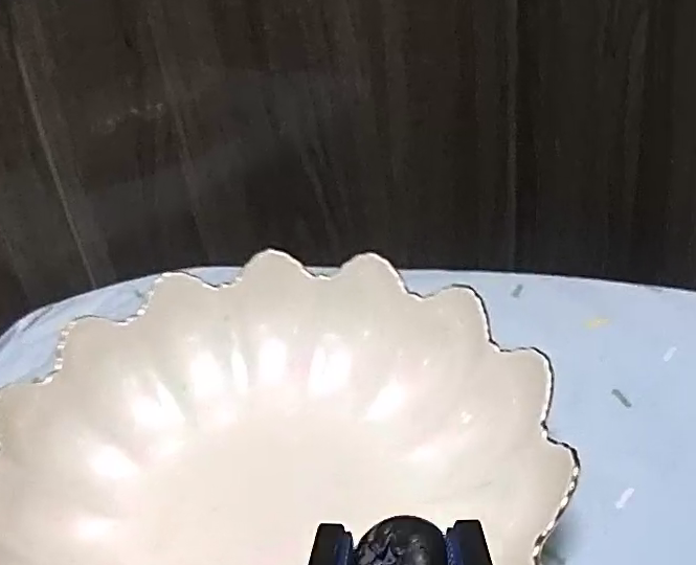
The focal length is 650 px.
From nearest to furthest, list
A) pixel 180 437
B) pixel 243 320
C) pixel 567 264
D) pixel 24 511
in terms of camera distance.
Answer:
pixel 24 511, pixel 180 437, pixel 243 320, pixel 567 264

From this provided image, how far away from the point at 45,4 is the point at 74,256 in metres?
0.224

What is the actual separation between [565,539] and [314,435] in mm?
144

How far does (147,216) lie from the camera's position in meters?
0.553

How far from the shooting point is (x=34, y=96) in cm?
46.4

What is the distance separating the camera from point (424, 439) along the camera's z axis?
1.063 feet

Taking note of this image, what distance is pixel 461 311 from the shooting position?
12.92 inches

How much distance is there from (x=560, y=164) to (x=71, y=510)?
51.2 cm

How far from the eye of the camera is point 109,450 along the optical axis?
0.338 metres

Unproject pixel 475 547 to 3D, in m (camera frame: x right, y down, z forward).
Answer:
(0.022, 0.046, 0.103)

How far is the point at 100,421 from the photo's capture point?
34.2 cm

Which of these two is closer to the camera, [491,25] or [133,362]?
[133,362]

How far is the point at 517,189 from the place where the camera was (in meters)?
0.686

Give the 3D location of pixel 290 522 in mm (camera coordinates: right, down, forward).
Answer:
(-29, 116, 299)

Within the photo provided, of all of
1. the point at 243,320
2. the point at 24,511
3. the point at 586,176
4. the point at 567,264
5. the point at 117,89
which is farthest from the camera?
the point at 567,264

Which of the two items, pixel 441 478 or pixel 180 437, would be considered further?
pixel 180 437

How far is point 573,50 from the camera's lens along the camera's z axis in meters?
0.521

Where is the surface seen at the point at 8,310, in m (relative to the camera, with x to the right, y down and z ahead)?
(-0.312, 0.016, 0.537)

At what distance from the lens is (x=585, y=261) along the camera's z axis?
601mm

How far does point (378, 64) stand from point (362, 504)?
1.323ft

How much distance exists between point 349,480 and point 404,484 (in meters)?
0.029

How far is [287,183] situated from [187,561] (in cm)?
37.9

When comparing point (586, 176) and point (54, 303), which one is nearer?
point (54, 303)
